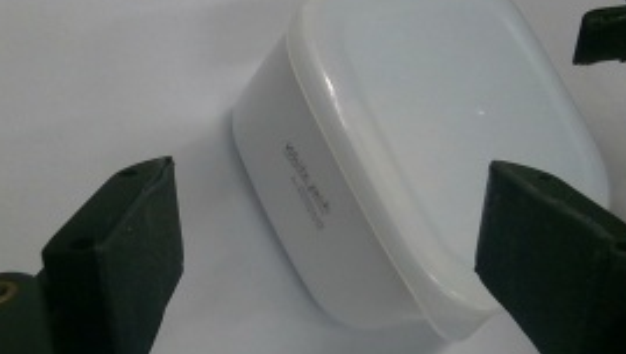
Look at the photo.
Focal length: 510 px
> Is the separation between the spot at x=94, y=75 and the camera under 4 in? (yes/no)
No
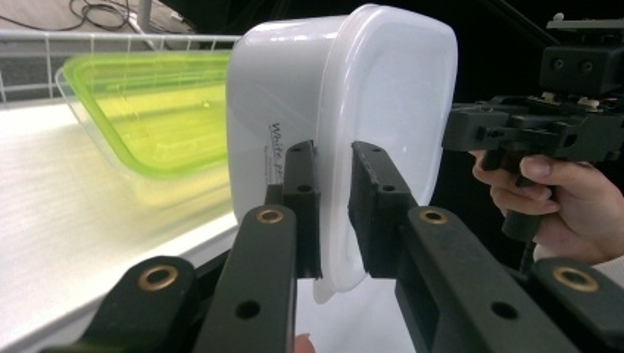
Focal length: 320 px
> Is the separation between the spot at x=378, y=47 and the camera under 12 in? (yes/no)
Yes
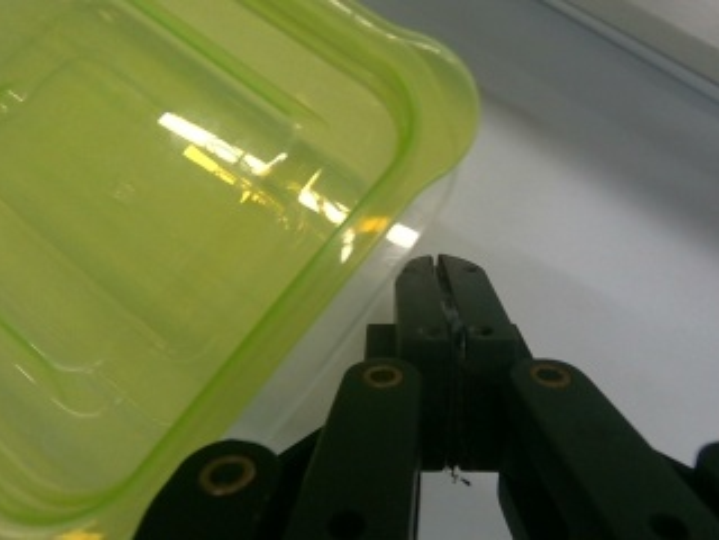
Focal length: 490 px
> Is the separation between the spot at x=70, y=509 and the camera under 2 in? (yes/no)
No
